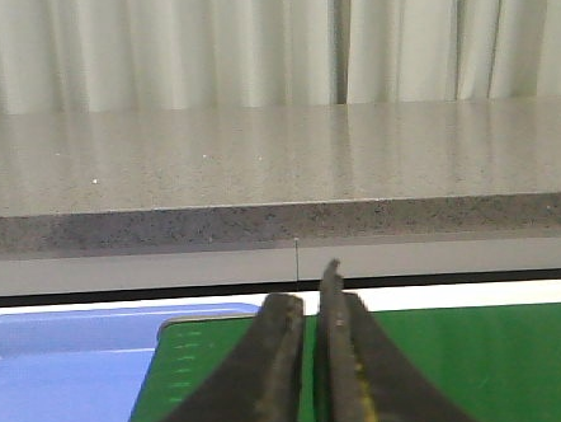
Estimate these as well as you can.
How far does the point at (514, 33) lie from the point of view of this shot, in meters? It's roughly 1.146 m from the lens.
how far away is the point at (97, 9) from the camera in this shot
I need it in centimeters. The camera is 113.4 cm from the point at (97, 9).
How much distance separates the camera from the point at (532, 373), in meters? 0.367 m or so.
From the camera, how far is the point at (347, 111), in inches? 44.3 in or so.
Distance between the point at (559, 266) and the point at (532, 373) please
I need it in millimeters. Just about 305 mm.
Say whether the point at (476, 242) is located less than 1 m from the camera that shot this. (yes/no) Yes.
